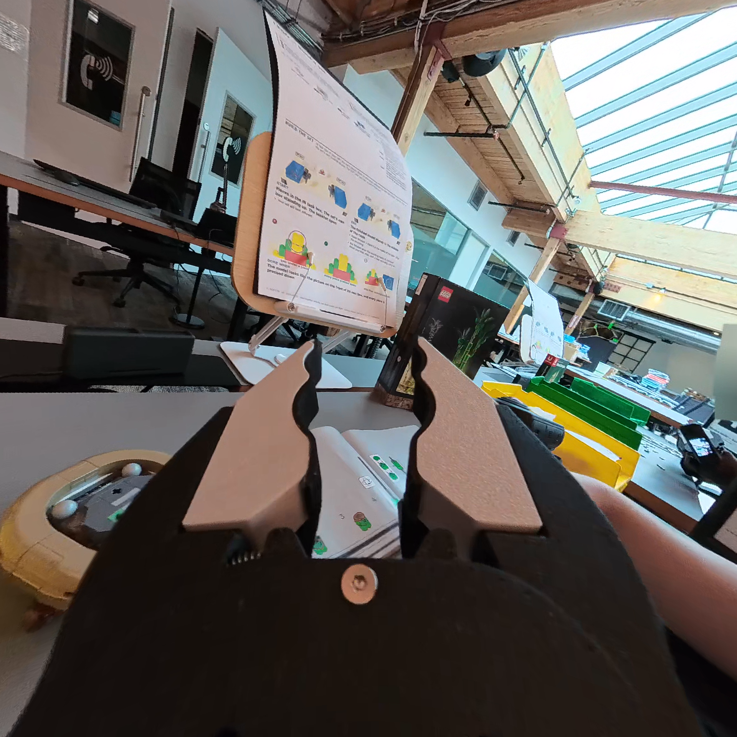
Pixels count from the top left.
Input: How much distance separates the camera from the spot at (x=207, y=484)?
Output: 7 cm
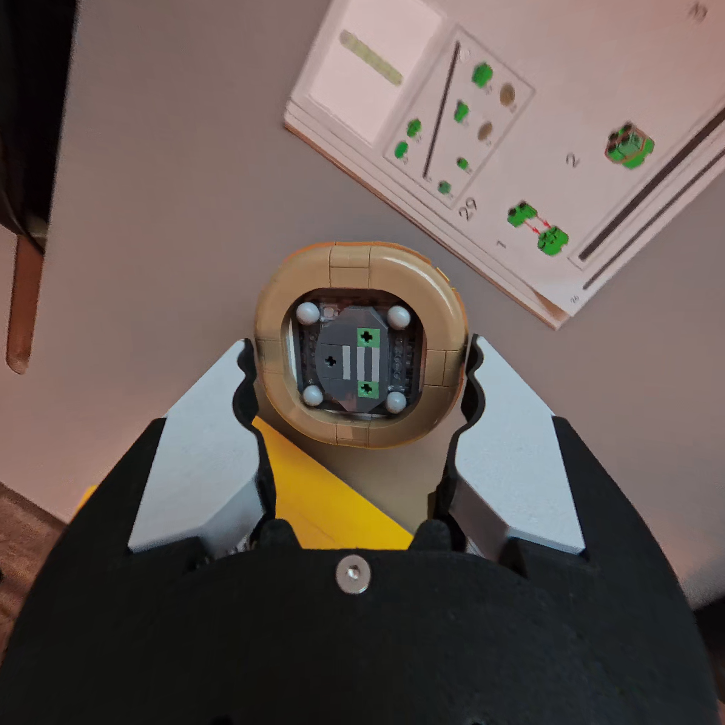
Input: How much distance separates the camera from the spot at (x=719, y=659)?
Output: 19 cm
